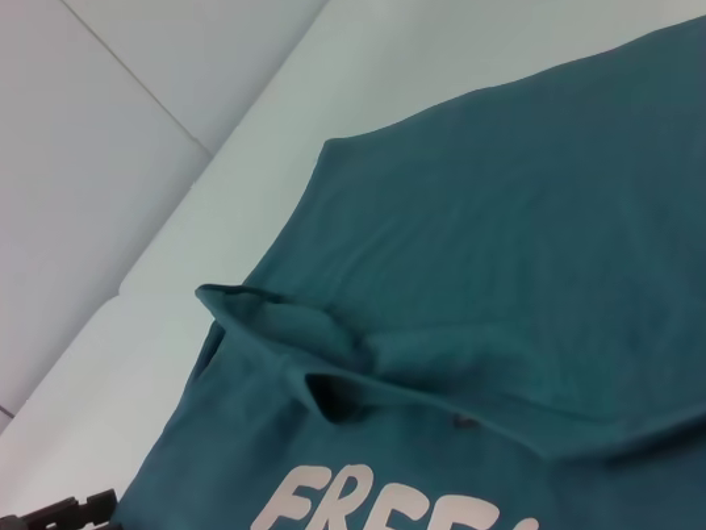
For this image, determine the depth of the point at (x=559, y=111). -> 54.6cm.
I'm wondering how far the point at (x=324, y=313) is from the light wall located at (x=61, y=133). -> 48.1cm.
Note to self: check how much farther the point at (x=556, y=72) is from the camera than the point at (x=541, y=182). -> 8.3cm.
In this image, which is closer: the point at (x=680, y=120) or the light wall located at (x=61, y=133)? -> The point at (x=680, y=120).
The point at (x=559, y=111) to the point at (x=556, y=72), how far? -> 5.3cm.
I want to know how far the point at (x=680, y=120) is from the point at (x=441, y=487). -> 25.0cm.
